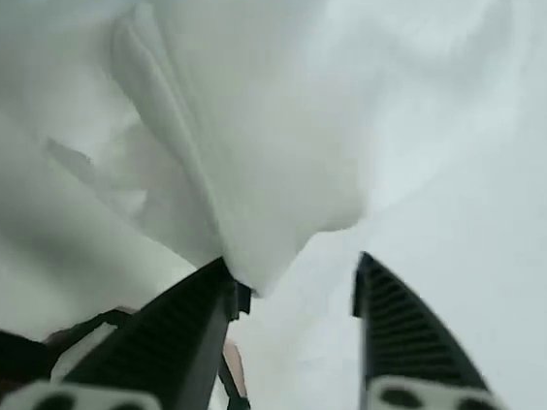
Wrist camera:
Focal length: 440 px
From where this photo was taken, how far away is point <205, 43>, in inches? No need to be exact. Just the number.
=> 6
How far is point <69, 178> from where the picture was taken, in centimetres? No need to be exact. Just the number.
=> 20
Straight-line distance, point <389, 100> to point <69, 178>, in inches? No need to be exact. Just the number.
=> 6
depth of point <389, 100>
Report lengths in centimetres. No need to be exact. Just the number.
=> 17
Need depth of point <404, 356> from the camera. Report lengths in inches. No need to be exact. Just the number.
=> 4
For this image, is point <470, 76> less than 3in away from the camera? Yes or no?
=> no
